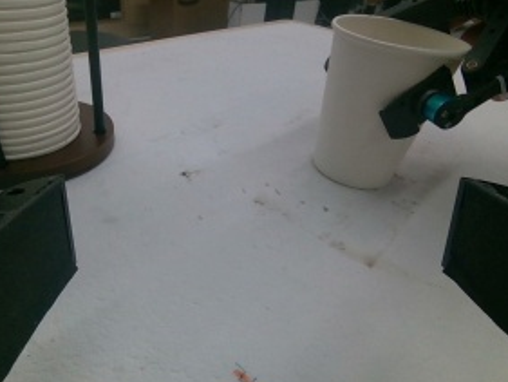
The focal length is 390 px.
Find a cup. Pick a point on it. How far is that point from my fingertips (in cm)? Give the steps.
Where the fingertips would meet: at (255, 212), depth ≈ 11.4 cm
Cup: at (389, 51), depth ≈ 19.5 cm
Ahead = object depth − fingertip depth = 19.5 − 11.4 = 8.1 cm
Right of the fingertips ≈ 7.4 cm
Down from the fingertips ≈ -7.5 cm
Total distance = √(ahead² + right² + down²) = √(8.1² + 7.4² + (-7.5)²) = 13.3 cm
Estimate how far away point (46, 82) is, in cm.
21.5
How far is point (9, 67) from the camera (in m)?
0.20
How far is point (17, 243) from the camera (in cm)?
7.1
